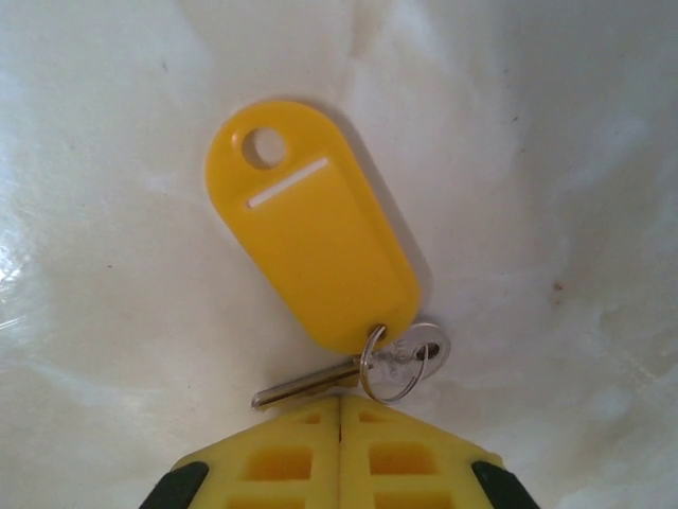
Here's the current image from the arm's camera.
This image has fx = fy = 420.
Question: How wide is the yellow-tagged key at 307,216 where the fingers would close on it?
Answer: 0.9 inches

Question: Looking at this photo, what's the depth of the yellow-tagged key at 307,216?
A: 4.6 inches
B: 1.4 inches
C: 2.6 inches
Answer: C

